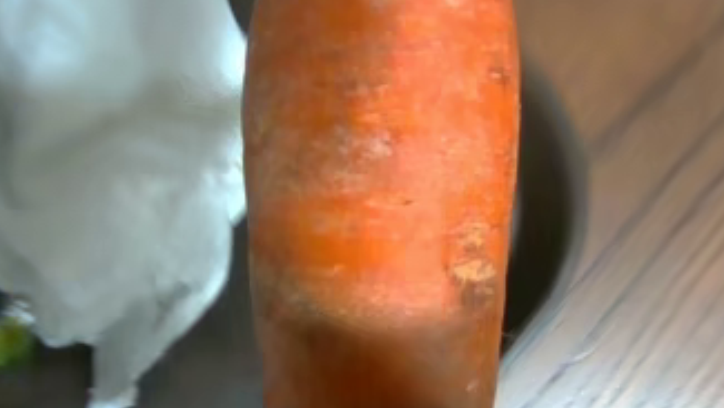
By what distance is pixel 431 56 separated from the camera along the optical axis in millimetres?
70

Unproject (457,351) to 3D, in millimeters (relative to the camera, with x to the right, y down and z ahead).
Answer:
(10, 15, 75)

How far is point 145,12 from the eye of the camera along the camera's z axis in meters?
0.16

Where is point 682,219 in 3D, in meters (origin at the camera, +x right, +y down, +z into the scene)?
(0.089, 0.004, 0.199)

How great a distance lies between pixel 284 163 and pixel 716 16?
0.575ft

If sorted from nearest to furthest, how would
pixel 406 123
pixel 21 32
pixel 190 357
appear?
pixel 406 123, pixel 21 32, pixel 190 357

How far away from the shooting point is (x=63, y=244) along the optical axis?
6.42 inches

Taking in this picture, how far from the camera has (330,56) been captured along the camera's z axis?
0.07m

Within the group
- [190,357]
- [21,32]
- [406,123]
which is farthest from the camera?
[190,357]

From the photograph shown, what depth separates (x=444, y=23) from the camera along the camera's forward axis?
0.233ft

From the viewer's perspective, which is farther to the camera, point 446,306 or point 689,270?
point 689,270

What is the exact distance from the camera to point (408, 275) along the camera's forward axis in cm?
7.1

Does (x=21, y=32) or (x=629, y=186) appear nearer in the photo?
(x=21, y=32)

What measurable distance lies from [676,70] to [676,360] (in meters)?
0.08

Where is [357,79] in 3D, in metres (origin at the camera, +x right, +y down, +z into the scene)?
(0.000, -0.012, 0.070)

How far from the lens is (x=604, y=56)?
0.20 m

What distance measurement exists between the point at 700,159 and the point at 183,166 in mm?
139

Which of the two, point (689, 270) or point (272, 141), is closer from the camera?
point (272, 141)

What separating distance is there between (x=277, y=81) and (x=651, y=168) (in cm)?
15.4

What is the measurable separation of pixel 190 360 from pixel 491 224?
0.447 feet

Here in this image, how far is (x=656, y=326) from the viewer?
0.20 metres

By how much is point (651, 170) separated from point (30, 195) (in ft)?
0.52

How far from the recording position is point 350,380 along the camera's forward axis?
0.07m
